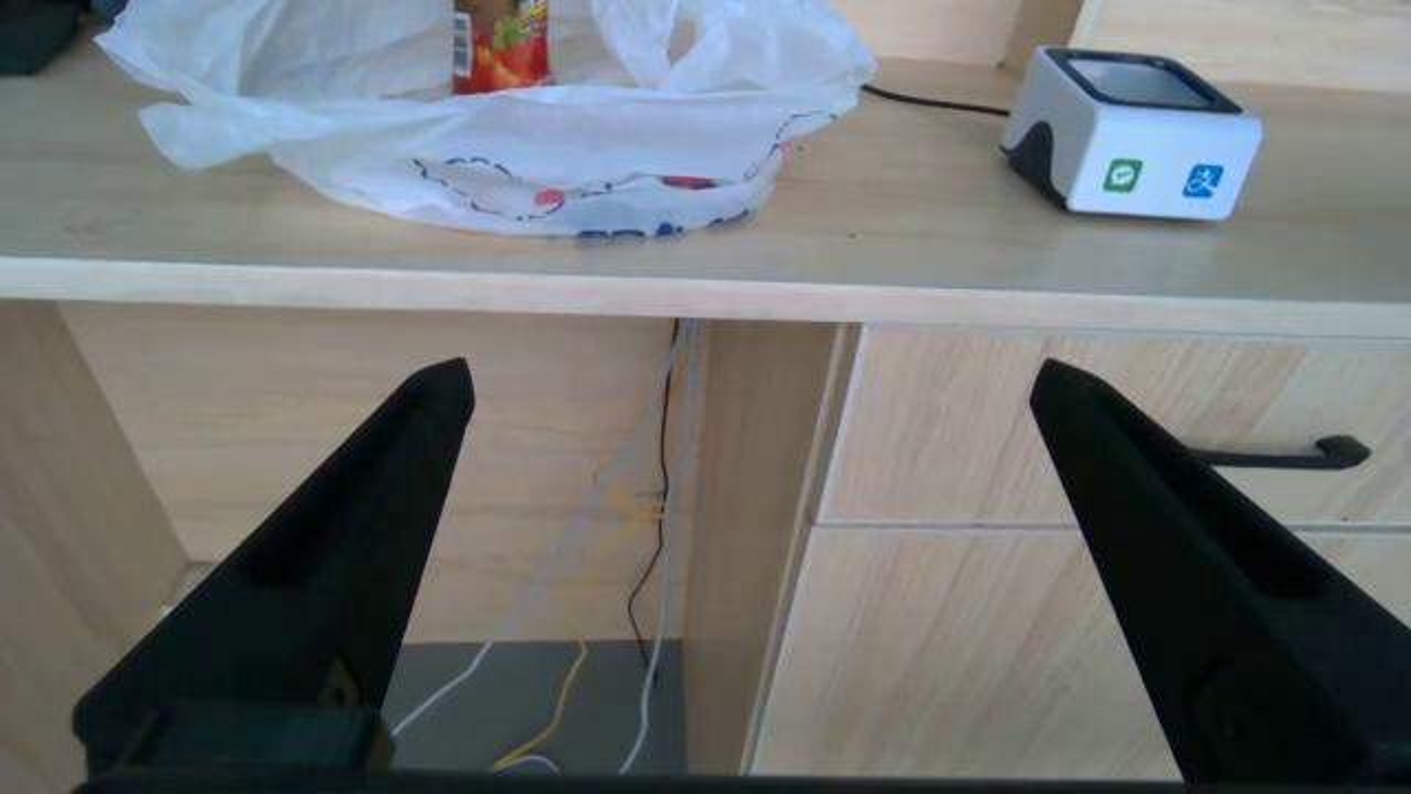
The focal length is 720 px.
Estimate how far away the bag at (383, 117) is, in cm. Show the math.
Actual span ≈ 30.5 cm
Opposite edges: (139, 117), (836, 117)
Span in the image = 836 - 139 = 697 px
Distance from the camera = focal length * actual span / span in the image = 720 * 30.5 / 697 = 31.5 cm
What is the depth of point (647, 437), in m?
0.921
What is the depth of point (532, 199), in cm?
31.9
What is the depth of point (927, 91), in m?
0.545
